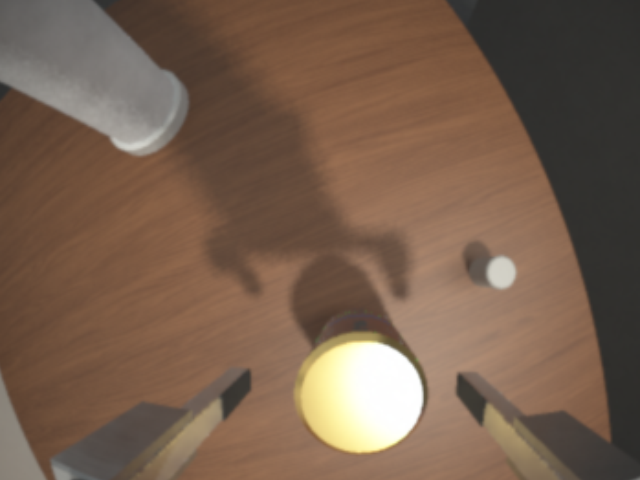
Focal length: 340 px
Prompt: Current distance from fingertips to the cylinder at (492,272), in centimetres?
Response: 13.6

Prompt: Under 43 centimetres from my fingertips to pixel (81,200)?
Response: Yes.

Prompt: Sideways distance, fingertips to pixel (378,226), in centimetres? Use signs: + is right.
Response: +1.9

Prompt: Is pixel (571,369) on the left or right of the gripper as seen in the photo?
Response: right

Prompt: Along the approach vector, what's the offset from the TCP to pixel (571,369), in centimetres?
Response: 11.7

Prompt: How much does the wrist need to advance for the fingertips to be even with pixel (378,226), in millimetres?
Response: 120

